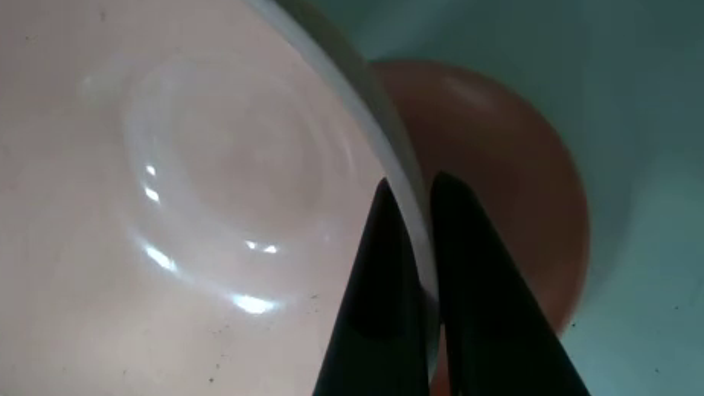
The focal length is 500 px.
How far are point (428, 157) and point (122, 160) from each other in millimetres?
117

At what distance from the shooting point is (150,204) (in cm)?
17.9

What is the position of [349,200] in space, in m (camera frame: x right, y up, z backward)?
(0.000, -0.001, -0.149)

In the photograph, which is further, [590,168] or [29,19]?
[590,168]

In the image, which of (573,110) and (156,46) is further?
(573,110)

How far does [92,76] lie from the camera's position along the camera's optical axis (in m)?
0.16

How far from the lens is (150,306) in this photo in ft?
0.58

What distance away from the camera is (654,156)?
188 mm

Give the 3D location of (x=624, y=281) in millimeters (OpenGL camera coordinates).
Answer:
(98, -30, -172)

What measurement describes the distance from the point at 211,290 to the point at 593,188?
0.15 metres

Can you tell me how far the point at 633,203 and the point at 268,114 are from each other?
0.449ft

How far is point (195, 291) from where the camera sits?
0.18 metres

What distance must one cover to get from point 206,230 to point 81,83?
59mm

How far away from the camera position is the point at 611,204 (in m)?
0.18

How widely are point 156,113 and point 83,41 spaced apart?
28 millimetres

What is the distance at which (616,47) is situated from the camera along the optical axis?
0.697ft

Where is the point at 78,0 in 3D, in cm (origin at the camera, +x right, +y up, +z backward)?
(-7.2, 5.2, -13.9)

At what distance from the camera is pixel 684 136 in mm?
187

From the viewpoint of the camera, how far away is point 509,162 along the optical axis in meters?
0.20

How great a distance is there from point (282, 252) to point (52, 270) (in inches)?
2.87
